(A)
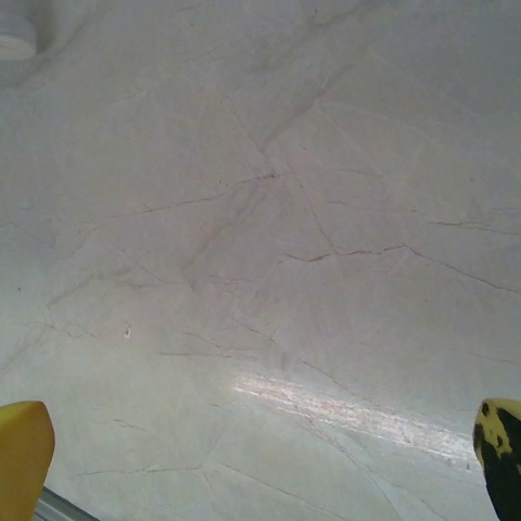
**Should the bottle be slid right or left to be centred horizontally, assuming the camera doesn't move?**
right

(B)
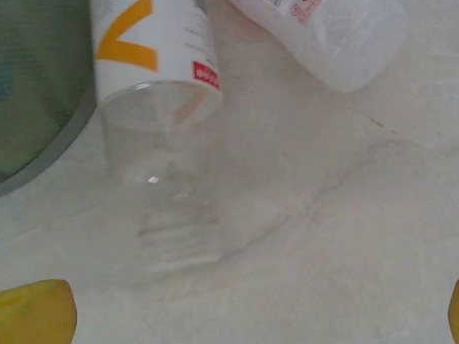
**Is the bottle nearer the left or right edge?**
right

